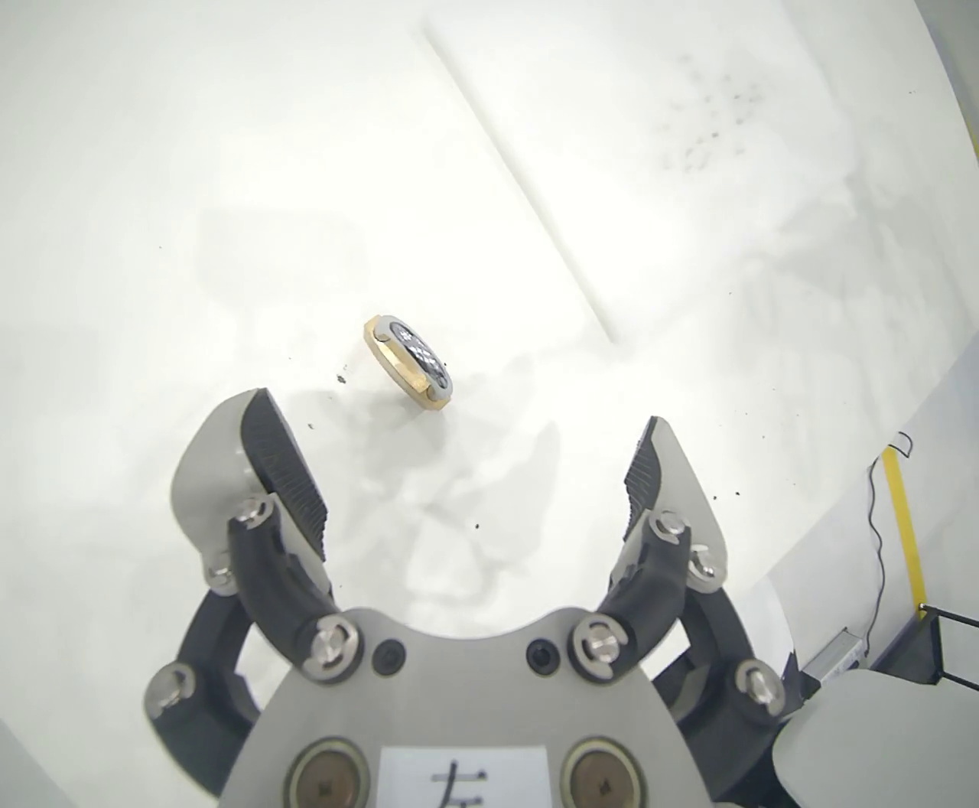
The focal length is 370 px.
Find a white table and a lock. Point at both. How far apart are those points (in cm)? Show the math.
White table: at (228, 152), depth: about 15.4 cm
Lock: at (408, 365), depth: about 14.9 cm
Difference in the image plane: about 12.6 cm
Depth difference = 15.4 - 14.9 = 0.5 cm
Total distance = sqrt(difference in the image plane^2 + depth difference^2) = sqrt(12.6^2 + 0.5^2) = 12.6 cm
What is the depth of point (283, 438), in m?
0.106
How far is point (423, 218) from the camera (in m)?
0.178
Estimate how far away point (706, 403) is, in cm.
23.1
